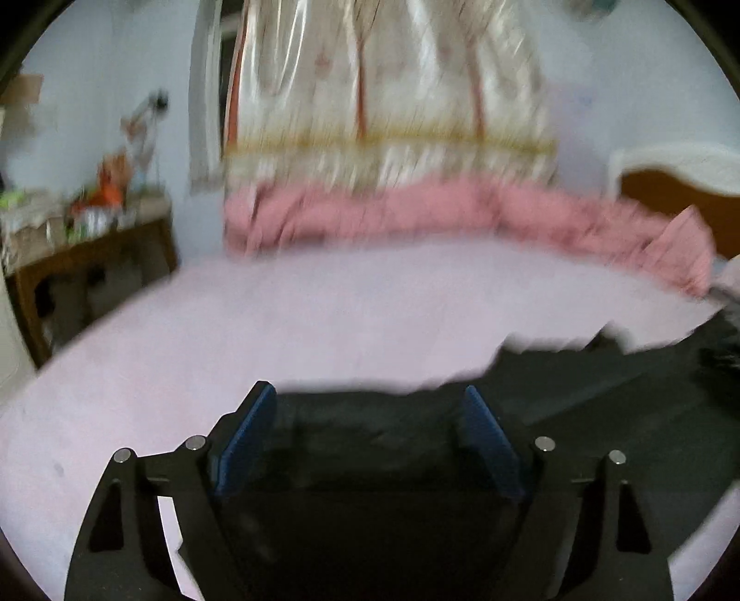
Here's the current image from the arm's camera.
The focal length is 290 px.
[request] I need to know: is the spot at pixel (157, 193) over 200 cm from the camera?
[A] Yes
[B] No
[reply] B
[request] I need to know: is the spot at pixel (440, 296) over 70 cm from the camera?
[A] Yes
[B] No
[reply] B
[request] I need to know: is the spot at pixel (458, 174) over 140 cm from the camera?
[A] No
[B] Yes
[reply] A
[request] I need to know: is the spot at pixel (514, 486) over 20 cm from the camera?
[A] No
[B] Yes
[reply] A
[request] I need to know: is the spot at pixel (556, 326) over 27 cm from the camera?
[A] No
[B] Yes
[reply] B
